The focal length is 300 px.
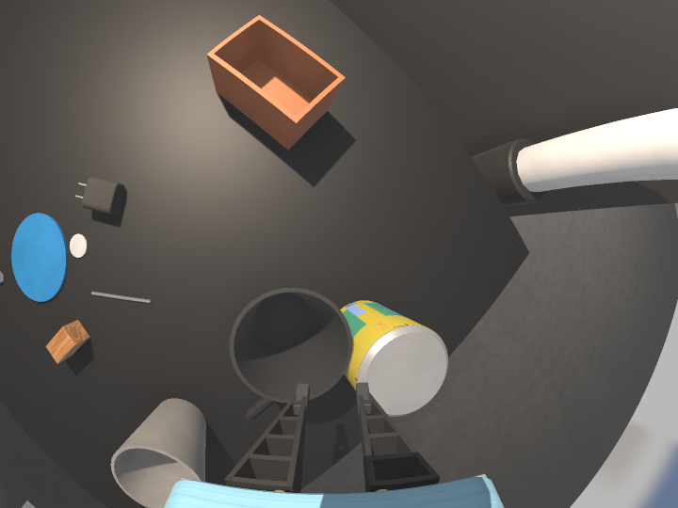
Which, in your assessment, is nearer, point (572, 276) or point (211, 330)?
point (211, 330)

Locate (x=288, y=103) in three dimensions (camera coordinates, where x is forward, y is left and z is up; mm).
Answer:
(275, 51, 152)

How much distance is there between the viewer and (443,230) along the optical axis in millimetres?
325

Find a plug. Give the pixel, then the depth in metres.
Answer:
[257, 407], 0.270 metres

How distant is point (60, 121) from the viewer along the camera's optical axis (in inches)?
8.30

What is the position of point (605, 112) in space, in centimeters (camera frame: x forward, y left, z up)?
(21.8, -30.4, 16.2)

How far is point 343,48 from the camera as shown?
0.290 meters

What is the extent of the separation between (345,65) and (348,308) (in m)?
0.264

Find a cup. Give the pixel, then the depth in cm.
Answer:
(290, 343), 28.2 cm

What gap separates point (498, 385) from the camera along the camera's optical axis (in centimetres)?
131.0

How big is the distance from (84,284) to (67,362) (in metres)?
0.100

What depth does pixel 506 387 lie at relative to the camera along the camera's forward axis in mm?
1327

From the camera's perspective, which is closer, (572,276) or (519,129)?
(519,129)

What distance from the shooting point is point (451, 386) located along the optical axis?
48.34 inches

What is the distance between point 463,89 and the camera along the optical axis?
1.236 ft

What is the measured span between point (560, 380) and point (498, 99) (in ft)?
6.515

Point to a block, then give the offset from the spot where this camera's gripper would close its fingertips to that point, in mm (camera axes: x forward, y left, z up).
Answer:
(67, 341), offset (41, 261, -10)

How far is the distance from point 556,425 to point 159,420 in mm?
2452

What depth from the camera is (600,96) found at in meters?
0.210

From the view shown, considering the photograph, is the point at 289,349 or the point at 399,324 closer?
the point at 399,324

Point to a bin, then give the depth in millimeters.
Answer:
[276,76], 270 millimeters

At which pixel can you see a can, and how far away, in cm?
(394, 357), 19.4 cm
